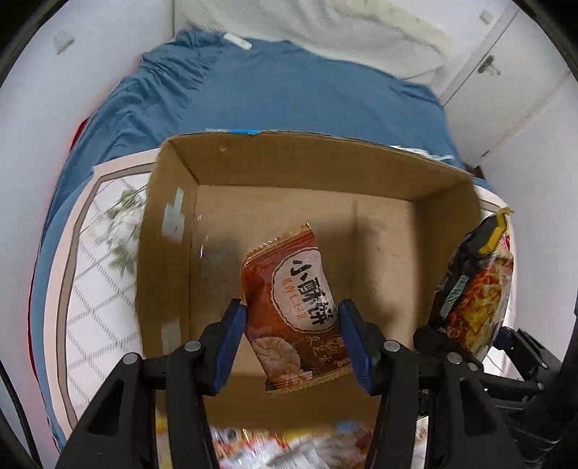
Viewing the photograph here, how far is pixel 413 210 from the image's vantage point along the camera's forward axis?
0.293m

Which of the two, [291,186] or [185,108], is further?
[185,108]

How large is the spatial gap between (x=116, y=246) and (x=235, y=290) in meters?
0.177

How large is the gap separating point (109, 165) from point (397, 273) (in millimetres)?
492

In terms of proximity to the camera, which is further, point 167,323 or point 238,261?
point 238,261

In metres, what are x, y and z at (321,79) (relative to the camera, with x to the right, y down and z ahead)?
(0.124, -0.679, 0.705)

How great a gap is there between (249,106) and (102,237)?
1.956ft

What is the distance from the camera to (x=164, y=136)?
51.3 cm

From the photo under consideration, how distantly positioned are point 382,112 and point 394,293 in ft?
2.550

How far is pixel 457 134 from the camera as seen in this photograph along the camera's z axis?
124.8 centimetres

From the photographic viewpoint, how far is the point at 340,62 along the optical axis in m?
0.775

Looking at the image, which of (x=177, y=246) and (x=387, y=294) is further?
(x=387, y=294)

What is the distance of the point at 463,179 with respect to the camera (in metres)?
0.200

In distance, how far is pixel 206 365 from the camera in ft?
0.224

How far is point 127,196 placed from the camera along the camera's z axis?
23.9 centimetres

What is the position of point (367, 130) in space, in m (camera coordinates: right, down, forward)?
(0.271, -0.410, 0.670)

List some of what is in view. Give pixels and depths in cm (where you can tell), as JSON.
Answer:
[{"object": "plain tan cardboard box", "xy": [275, 209], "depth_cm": 27.1}, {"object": "brown-orange biscuit packet", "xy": [293, 306]}, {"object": "white dotted-lattice bench cover", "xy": [98, 288]}]

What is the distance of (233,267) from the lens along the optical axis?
256 mm
